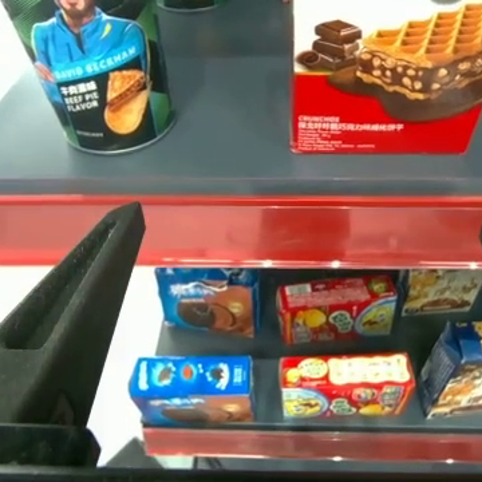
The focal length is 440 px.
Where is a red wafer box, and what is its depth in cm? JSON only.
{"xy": [398, 74], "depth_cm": 20.7}
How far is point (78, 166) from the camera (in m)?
0.24
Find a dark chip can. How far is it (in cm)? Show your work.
Pixel: (103, 67)
Edge pixels: (40, 80), (162, 57)
Apparent span = √((162 - 40)² + (80 - 57)²) = 124 px
Actual span ≈ 6.4 cm
Depth = focal length · actual span / apparent span = 440 · 6.4 / 124 = 22.7 cm
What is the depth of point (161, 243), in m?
0.24
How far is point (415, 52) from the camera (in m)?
0.20
